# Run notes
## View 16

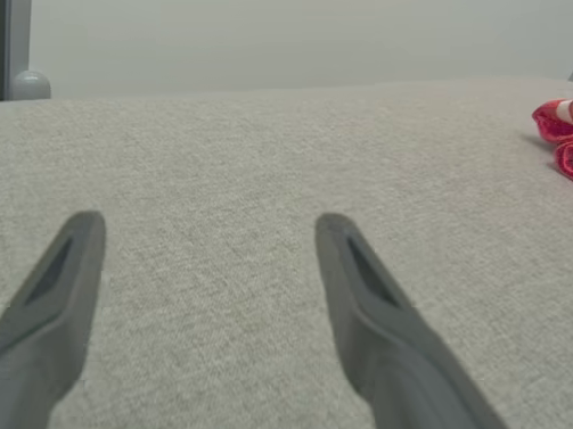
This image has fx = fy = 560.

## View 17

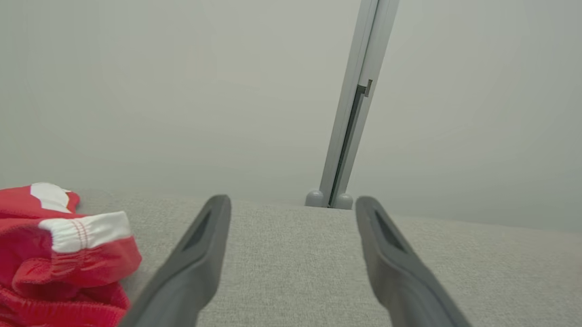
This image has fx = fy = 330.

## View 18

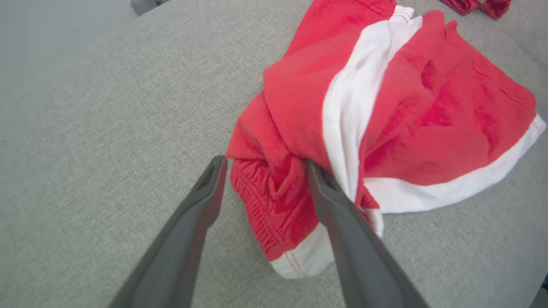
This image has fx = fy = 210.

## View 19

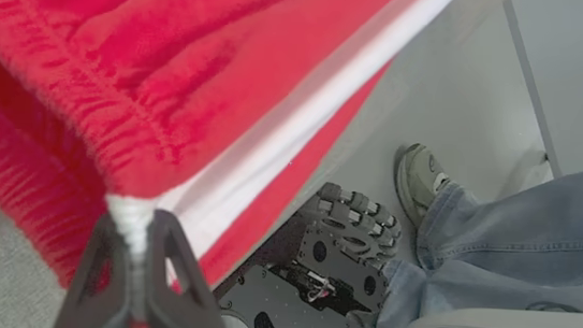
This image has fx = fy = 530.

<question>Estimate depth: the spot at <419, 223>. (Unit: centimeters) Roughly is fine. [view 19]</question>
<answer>104</answer>
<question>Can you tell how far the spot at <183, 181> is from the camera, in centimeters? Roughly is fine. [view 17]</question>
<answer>75</answer>
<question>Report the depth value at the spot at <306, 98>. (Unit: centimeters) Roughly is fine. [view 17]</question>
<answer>69</answer>
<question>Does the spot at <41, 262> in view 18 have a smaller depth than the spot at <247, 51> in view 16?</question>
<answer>yep</answer>
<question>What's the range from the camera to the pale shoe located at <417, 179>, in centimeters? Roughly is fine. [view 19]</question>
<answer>103</answer>
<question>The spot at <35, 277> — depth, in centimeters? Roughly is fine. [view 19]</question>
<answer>19</answer>
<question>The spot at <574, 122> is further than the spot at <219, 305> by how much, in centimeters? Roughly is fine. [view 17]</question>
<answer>47</answer>
